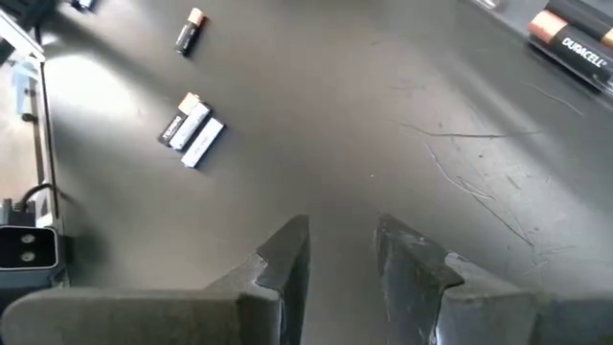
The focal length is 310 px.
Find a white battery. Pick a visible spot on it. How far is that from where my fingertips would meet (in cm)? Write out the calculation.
Where the fingertips would meet: at (337, 227), depth ≈ 10.9 cm
White battery: at (201, 110), depth ≈ 24.3 cm
Ahead = object depth - fingertip depth = 24.3 - 10.9 = 13.4 cm
Right of the fingertips ≈ -9.4 cm
Down from the fingertips ≈ -6.9 cm
Total distance = sqrt(ahead^2 + right^2 + down^2) = sqrt(13.4^2 + (-9.4)^2 + (-6.9)^2) = 17.8 cm
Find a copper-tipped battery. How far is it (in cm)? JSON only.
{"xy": [567, 42], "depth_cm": 14.1}
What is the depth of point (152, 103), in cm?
29.4
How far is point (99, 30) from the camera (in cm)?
38.7
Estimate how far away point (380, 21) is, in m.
0.20
